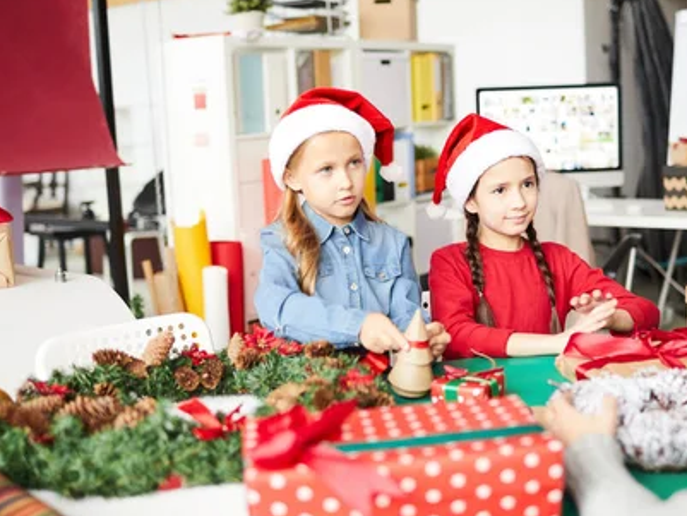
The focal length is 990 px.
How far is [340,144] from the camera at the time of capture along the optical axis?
225cm

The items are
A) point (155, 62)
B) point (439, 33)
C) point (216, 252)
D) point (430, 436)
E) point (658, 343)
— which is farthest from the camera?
point (155, 62)

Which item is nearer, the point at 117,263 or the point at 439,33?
the point at 117,263

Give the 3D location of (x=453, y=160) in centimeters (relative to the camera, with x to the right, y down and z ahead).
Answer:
(27, -24, 240)

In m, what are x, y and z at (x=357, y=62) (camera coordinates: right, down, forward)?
(0.07, -1.02, 5.13)

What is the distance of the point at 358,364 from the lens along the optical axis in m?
1.63

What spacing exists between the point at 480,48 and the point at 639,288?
2005mm

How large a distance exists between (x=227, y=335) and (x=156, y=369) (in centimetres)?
262

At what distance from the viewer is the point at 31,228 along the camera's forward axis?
22.4 ft

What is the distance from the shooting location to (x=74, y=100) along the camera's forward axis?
2.95 m

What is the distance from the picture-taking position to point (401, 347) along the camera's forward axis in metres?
1.62

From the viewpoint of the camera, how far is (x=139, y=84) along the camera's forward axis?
9.18 m

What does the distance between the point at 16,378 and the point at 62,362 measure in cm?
56

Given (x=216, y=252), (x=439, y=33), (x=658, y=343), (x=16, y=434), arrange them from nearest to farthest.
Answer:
(x=16, y=434) < (x=658, y=343) < (x=216, y=252) < (x=439, y=33)

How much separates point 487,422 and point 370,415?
0.49 feet

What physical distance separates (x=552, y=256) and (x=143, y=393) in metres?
1.13

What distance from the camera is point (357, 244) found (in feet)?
7.67

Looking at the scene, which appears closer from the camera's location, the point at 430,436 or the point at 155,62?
the point at 430,436

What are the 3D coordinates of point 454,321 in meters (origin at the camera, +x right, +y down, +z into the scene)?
(0.24, 0.13, 2.09)

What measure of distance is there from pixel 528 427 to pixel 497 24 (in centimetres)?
583

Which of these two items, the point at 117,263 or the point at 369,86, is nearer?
the point at 117,263

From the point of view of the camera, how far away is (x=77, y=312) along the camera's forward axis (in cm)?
268

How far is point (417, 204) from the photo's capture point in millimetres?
5558
